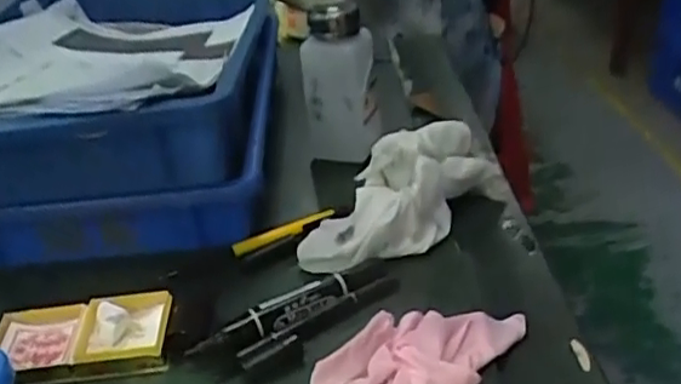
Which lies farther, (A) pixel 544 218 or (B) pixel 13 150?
(A) pixel 544 218

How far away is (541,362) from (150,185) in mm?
266

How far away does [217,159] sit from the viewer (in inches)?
17.75

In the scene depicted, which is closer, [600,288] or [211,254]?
[211,254]

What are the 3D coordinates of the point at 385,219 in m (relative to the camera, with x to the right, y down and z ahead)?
(0.030, 0.018, 0.468)

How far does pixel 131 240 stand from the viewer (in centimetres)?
48.8

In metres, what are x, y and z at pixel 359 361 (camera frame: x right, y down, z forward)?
(0.010, 0.091, 0.380)

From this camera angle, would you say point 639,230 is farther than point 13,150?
Yes

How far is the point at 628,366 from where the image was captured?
1.281 m

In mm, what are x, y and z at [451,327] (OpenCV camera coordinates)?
(64, 78, 409)

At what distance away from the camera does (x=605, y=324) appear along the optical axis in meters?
1.385

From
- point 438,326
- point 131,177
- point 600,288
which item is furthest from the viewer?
point 600,288

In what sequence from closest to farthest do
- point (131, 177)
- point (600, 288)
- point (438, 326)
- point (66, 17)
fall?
1. point (438, 326)
2. point (131, 177)
3. point (66, 17)
4. point (600, 288)

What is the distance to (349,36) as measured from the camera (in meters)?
0.527

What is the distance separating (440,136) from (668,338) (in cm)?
101.7

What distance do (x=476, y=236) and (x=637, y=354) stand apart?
0.962 meters

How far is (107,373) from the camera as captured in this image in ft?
1.350

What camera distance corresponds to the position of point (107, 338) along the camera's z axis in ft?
1.411

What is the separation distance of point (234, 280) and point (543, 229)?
1.220 metres

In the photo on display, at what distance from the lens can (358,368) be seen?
1.248 ft

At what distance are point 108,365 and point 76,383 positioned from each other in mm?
22

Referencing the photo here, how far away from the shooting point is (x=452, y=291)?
44.4 cm

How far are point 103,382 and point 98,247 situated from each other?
0.359ft
